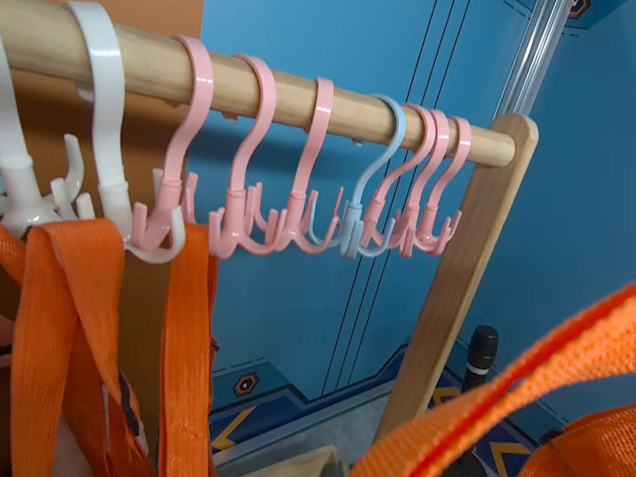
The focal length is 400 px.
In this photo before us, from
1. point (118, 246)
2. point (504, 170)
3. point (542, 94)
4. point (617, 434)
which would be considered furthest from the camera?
point (542, 94)

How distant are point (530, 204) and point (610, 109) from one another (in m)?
0.191

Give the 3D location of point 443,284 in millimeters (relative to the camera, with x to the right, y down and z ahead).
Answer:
(139, 48, 432)

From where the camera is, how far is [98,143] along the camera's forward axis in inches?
8.49

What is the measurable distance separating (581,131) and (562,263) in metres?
0.220

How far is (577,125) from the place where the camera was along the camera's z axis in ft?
2.224

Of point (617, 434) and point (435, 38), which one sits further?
point (435, 38)

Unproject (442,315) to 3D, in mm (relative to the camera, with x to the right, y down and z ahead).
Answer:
(139, 80, 432)

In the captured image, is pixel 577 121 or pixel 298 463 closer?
pixel 298 463

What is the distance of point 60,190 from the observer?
25.0 cm

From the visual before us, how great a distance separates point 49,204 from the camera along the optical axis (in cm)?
25.0

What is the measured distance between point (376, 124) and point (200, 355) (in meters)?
0.180

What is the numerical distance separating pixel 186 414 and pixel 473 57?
65.2cm

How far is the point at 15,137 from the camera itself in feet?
0.709

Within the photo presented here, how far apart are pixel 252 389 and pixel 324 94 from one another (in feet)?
1.772

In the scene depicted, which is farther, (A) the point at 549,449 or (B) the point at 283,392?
(B) the point at 283,392

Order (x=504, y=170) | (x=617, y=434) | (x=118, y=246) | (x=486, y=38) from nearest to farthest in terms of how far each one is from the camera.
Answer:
1. (x=617, y=434)
2. (x=118, y=246)
3. (x=504, y=170)
4. (x=486, y=38)

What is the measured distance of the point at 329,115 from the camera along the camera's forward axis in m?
0.249

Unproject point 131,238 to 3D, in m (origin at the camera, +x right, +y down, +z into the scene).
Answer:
(-0.104, 0.001, 0.238)

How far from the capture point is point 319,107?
246 mm

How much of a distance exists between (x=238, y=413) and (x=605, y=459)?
0.618 m

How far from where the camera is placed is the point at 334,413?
808 mm

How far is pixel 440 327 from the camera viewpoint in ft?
1.425
